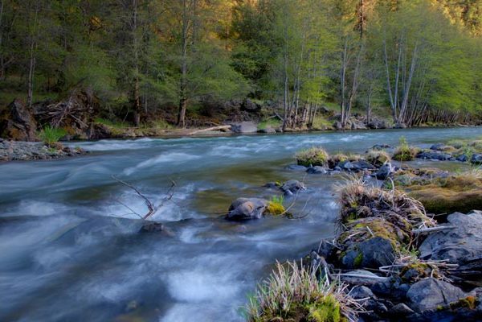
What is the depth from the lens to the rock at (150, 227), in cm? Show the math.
Opposite edges: (140, 227), (164, 227)
Physical size across the view ~ 36.7 cm
Size in the image = 164 - 140 = 24 px
Focal length ~ 360 px
Distance = focal length * physical size / size in the image = 360 * 36.7 / 24 = 550.5 cm
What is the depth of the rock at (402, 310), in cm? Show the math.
Opposite edges: (390, 311), (414, 311)
Physical size across the view ~ 18.9 cm
Size in the image = 414 - 390 = 24 px
Distance = focal length * physical size / size in the image = 360 * 18.9 / 24 = 283.5 cm
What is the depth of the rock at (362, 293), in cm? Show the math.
Opposite edges: (349, 293), (373, 292)
Physical size across the view ~ 20.1 cm
Size in the image = sqrt((373 - 349)**2 + (293 - 292)**2) = 24 px
Distance = focal length * physical size / size in the image = 360 * 20.1 / 24 = 301.5 cm
